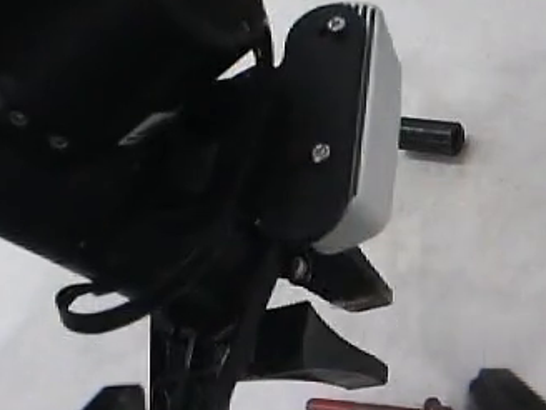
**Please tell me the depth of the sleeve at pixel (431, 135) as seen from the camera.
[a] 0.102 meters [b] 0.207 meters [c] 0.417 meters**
[c] 0.417 meters

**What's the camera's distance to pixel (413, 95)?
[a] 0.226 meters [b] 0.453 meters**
[b] 0.453 meters

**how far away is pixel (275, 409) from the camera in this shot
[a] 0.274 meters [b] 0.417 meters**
[b] 0.417 meters

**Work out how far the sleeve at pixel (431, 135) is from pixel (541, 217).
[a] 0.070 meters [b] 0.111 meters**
[a] 0.070 meters

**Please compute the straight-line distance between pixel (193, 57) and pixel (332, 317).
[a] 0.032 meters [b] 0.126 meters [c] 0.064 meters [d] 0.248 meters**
[d] 0.248 meters

